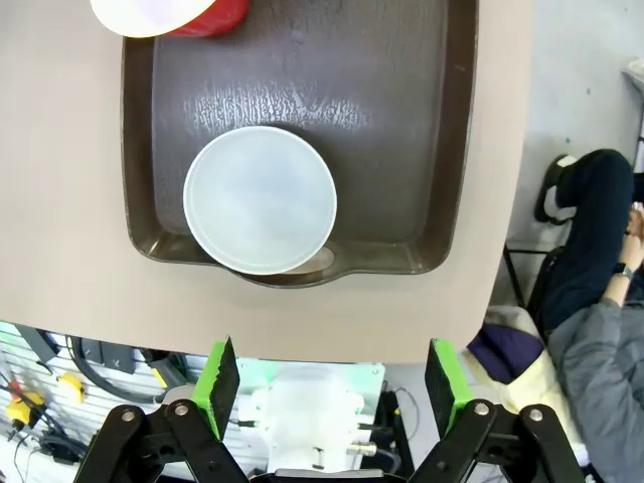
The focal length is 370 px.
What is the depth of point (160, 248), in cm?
31.2
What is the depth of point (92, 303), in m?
0.355
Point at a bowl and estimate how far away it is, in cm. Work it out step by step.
Location: (260, 199)
Edge pixels: (260, 126), (260, 275)
Size in the image = 275 - 126 = 149 px
True size ≈ 11.5 cm
Distance from the camera = focal length * true size / size in the image = 370 * 11.5 / 149 = 28.6 cm
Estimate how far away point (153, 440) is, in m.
0.087
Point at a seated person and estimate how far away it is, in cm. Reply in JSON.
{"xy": [594, 292], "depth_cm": 75.0}
